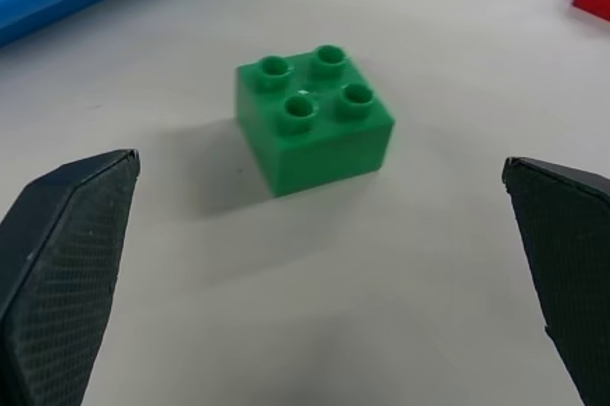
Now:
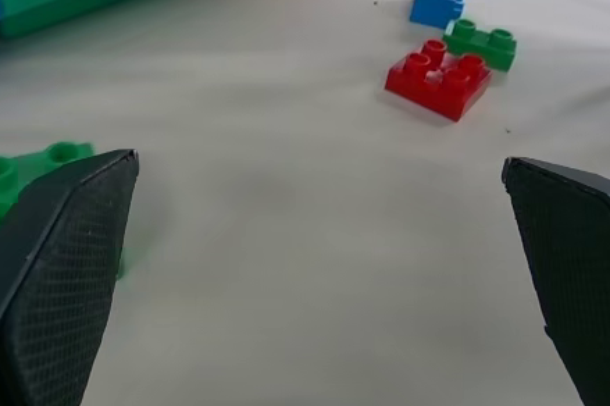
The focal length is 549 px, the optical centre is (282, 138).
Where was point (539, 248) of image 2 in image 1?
on the gripper
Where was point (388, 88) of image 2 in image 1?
[576, 5]
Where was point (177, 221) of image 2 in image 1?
[413, 125]
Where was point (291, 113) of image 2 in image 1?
[488, 27]
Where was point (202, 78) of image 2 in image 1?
out of view
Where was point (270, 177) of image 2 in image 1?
[487, 87]
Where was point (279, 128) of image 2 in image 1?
[481, 42]
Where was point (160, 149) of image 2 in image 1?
[378, 59]
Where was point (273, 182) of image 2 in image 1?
[491, 92]
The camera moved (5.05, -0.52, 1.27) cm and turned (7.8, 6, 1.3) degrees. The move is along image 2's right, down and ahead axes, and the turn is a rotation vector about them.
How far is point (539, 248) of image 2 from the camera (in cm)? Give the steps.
Same point in image 1: it moves with the camera, so can't triangulate
Depth ≈ 9.0 cm
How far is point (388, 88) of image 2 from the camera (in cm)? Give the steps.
Same point in image 1: (576, 5)
Lens distortion: small
Without the rotation = (576, 5) rotated by (-7.8, -6, -1.3) degrees = (498, 81)
Parallax in x = 498 − 388 = 110 px
Pixels from centre = 498 − 282 = 216 px
Depth = (focal length × move right − pixels from centre × move ahead) / parallax = (549 × 5.05 − 216 × 1.27) / 110 = (2772.45 − 274.32) / 110 = 2498.13 / 110 = 22.7 cm
